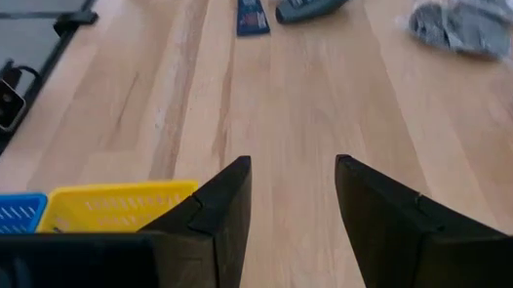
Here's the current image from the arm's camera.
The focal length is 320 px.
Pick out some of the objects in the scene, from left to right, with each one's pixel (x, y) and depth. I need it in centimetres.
- yellow plastic basket: [121, 207]; 24.4 cm
- gray item in plastic bag: [460, 28]; 38.6 cm

